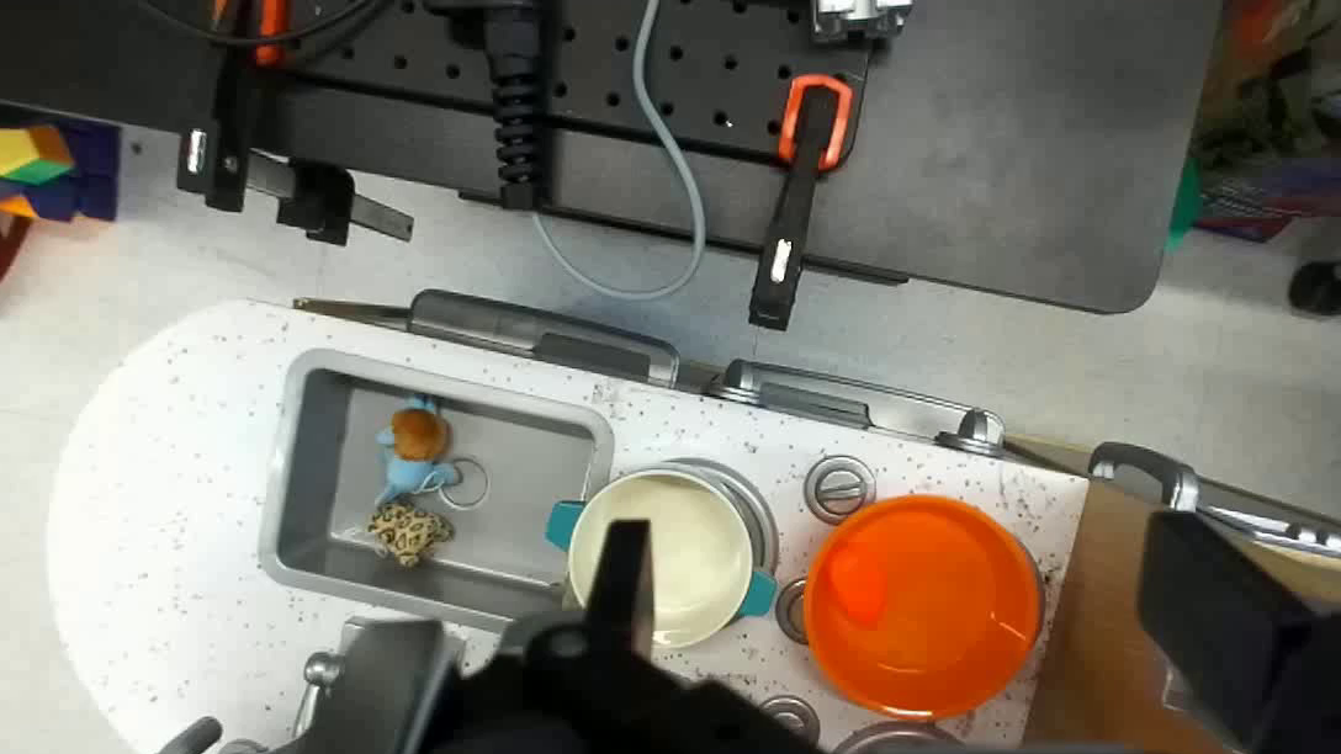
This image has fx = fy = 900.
Give me the depth of the grey sink.
=> The camera is 0.744 m from the grey sink.
The orange plate: how wide?
=> Something like 0.168 m.
